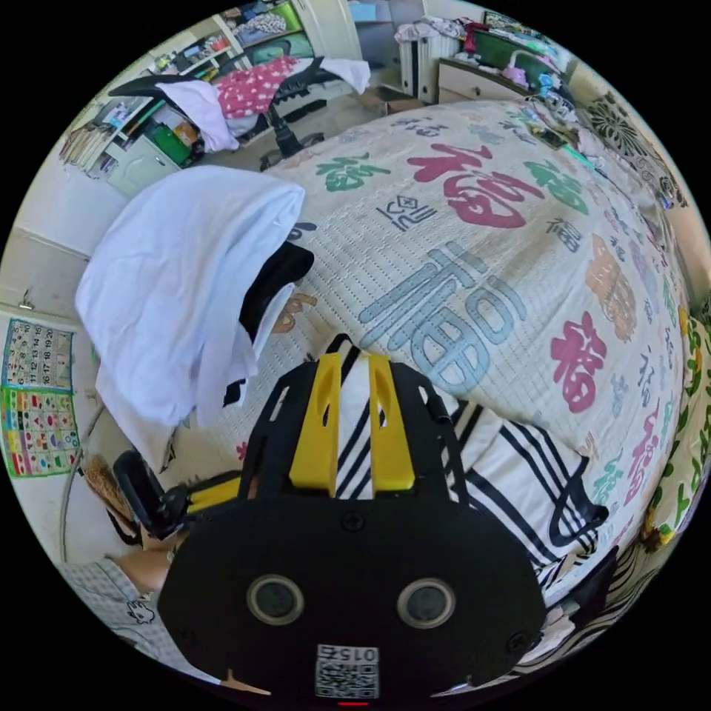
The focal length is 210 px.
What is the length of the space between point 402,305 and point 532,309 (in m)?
0.131

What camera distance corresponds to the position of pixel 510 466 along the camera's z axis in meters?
0.141

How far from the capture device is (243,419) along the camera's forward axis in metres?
0.193

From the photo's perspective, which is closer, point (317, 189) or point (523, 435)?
point (523, 435)

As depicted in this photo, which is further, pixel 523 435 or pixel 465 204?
pixel 465 204

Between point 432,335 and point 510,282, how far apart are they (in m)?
0.101

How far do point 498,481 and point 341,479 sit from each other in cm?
14.4

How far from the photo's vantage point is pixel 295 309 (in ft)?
0.622

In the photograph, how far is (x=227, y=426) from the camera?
0.196m

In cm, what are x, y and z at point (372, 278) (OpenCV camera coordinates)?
(1.7, -7.4, 18.1)

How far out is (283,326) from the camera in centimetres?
19.0

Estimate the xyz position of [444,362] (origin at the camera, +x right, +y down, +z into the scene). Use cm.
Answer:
(7.6, 0.2, 16.4)

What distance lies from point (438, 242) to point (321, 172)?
0.187 metres

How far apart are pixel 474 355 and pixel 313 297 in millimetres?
153

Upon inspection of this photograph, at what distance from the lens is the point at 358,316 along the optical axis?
0.589ft

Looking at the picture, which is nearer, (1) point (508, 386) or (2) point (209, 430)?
(1) point (508, 386)

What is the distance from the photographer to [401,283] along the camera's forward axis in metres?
0.176

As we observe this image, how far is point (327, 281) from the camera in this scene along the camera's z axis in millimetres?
187

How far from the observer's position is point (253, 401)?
19.2 cm

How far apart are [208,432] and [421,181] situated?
389 mm

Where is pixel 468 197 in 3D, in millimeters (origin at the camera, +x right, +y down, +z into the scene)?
(133, -187, 174)
